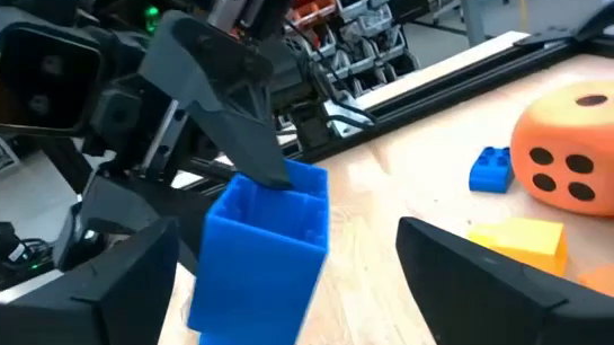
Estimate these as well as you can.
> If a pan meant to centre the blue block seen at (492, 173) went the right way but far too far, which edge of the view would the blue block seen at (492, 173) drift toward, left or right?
Left.
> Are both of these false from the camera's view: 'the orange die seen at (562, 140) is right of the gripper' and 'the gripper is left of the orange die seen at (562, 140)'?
No.
